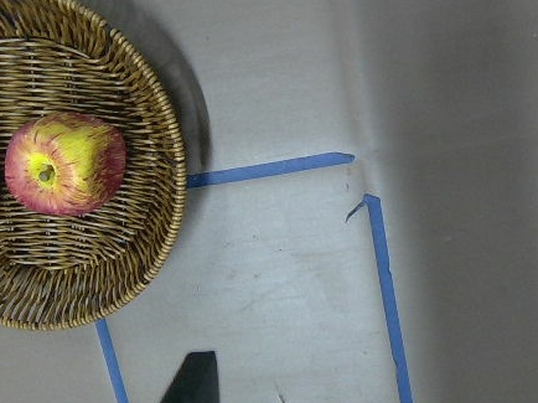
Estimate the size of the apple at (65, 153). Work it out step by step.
Actual size ≈ 6.7 cm
Opposite edges: (65, 113), (65, 215)
Apparent size = 215 − 113 = 102 px
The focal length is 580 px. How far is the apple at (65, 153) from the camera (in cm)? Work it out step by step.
Distance = focal length × actual size / apparent size = 580 × 6.7 / 102 = 38.1 cm
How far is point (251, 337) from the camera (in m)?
0.463
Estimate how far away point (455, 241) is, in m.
0.430
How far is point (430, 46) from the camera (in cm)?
39.9
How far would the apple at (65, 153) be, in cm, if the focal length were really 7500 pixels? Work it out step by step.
Distance = focal length × actual size / apparent size = 7500 × 6.7 / 102 = 492.6 cm
